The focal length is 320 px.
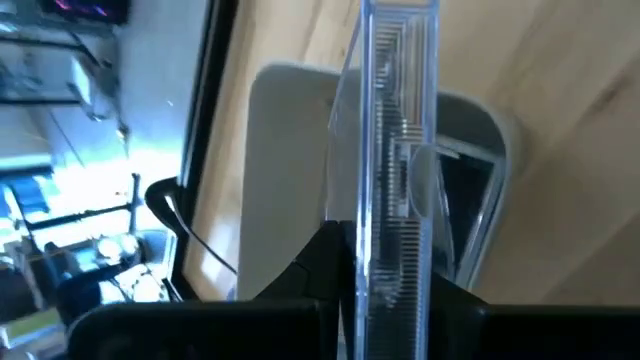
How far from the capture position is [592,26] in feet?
0.473

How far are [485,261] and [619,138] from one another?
0.090 meters

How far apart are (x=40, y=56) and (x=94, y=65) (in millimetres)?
694

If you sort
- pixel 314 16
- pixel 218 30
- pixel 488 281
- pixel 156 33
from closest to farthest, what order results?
pixel 488 281, pixel 314 16, pixel 218 30, pixel 156 33

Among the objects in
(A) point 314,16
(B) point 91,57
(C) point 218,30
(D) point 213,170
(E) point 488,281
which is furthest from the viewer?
(B) point 91,57

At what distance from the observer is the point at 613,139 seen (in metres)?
0.146

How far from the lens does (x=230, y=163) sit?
13.73 inches

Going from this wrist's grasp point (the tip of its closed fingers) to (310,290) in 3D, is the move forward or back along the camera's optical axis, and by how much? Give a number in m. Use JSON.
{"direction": "back", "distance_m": 0.048}

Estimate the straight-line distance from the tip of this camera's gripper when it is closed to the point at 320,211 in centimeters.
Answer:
15.3

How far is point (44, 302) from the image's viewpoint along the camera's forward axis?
6.294 feet

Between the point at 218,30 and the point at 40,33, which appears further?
the point at 40,33

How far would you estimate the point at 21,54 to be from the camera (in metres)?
2.717

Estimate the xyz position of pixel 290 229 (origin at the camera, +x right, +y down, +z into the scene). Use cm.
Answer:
(-2.5, 3.6, 25.0)

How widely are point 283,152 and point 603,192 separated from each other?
176mm

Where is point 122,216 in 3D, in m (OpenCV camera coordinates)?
(-1.949, 0.328, 3.132)

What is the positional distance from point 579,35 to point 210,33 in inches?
11.18

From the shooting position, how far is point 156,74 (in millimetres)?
2185

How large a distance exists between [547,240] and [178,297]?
1.518ft

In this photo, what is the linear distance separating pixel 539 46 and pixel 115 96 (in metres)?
3.252

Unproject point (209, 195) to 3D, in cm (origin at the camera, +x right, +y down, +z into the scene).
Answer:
(-13.6, 1.5, 38.9)

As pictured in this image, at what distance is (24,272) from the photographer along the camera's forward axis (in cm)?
203.8

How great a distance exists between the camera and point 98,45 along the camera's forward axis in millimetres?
2620

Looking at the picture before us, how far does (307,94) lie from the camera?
0.201 m

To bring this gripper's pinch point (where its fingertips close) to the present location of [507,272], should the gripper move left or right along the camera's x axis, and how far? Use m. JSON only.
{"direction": "right", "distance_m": 0.097}

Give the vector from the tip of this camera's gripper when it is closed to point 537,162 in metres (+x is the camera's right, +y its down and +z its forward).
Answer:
(0.102, -0.030, 0.057)

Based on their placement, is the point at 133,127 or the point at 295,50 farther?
the point at 133,127

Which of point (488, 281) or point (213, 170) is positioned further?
point (213, 170)
